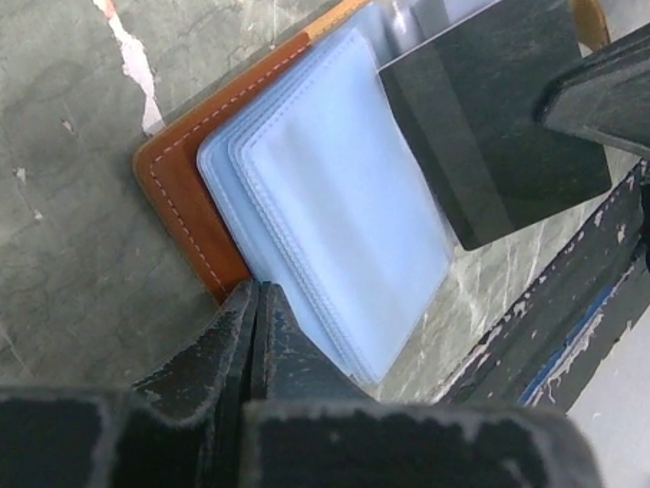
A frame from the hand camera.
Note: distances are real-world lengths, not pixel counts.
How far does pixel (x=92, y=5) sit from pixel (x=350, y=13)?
Somewhere around 70 millimeters.
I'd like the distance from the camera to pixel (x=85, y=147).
Roughly 114 millimeters from the viewpoint.
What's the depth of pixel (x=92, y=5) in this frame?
Maybe 108 millimeters.
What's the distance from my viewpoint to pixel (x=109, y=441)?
Roughly 34 millimeters.
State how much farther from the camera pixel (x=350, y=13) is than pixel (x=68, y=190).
About 37 millimeters.
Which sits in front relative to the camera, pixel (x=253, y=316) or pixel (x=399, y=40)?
pixel (x=253, y=316)
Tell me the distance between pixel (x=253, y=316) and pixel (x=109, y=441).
Best guess: 81 millimeters.
